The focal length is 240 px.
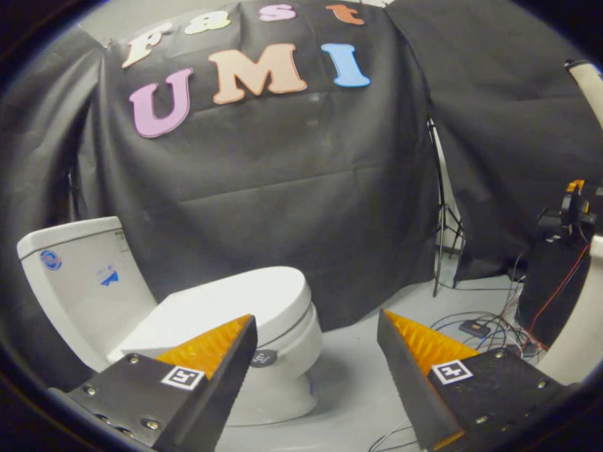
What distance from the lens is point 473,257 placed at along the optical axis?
94.3cm

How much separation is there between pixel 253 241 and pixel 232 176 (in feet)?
0.890

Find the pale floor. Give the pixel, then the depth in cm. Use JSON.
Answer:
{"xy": [354, 377], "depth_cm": 56.4}

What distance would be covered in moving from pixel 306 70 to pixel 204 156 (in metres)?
0.548

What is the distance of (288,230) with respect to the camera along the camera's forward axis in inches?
31.75

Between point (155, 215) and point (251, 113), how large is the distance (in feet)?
1.825

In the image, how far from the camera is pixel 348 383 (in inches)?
21.42

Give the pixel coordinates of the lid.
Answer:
(232, 302)

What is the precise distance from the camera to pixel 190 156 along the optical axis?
0.760 metres

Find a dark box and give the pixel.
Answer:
(548, 284)

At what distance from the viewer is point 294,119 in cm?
77.4

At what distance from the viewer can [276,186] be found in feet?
2.610

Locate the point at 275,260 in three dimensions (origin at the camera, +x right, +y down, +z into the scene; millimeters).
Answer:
(-93, 137, 814)

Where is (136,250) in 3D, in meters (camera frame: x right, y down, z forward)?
(-0.660, 0.106, 0.768)

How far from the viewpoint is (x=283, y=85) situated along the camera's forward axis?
735 millimetres

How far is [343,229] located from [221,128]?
61.4cm

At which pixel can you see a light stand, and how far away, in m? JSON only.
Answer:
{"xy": [442, 219], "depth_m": 0.967}

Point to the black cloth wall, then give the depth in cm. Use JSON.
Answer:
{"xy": [283, 198], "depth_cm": 80.1}

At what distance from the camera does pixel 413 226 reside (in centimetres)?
90.6

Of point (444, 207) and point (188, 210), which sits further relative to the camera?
point (444, 207)

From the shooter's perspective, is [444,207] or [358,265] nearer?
[358,265]

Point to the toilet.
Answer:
[258,364]

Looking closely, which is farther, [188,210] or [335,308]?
[335,308]
